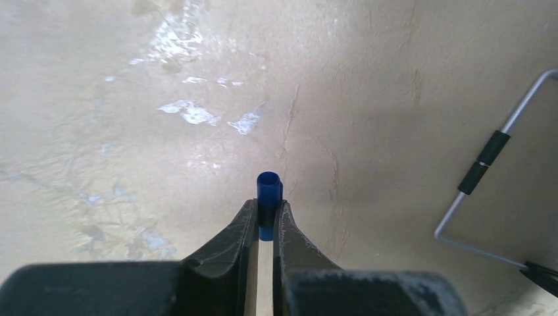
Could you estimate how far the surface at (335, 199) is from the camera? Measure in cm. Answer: It's about 23.3 cm away.
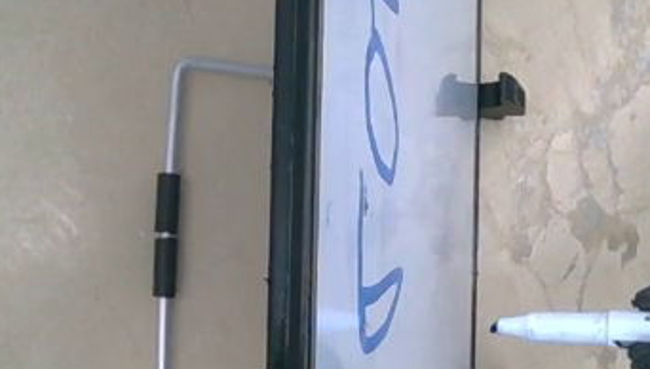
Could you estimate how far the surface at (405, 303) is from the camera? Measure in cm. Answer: It's about 18.0 cm away.
